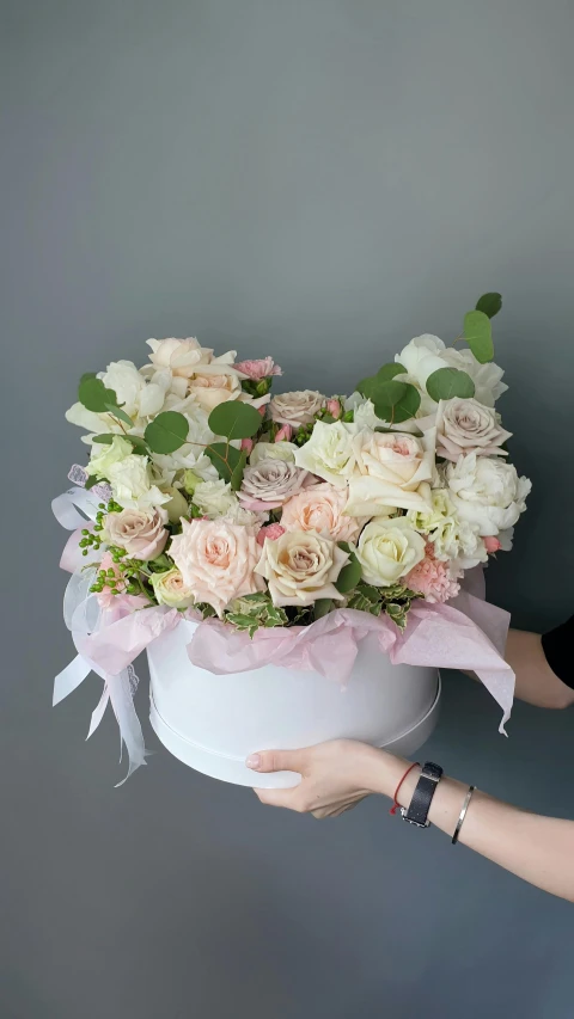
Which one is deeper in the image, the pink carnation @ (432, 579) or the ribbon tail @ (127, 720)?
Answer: the ribbon tail
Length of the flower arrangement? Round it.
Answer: approximately 42 centimetres
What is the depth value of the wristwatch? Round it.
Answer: approximately 117 centimetres
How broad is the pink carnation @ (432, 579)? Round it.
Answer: approximately 4 centimetres
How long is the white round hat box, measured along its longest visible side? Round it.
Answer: approximately 29 centimetres
